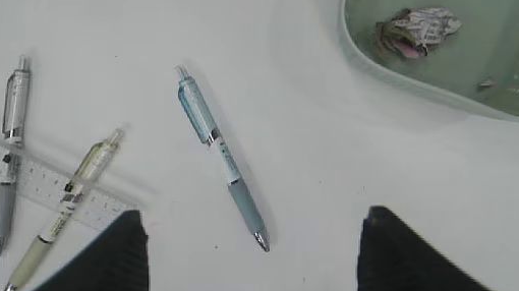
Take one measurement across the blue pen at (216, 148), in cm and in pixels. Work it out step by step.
True span: about 15.2 cm
Edge pixels: (176, 68), (268, 252)
Span in pixels = sqrt((268 - 176)^2 + (252 - 68)^2) = 206 px
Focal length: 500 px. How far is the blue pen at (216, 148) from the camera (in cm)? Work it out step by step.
Depth = focal length * true span / span in pixels = 500 * 15.2 / 206 = 36.9 cm
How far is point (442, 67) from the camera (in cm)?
36.4
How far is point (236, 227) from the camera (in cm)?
36.9
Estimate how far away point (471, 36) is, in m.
0.365
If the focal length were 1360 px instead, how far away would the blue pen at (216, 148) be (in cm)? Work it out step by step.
Depth = focal length * true span / span in pixels = 1360 * 15.2 / 206 = 100.3 cm
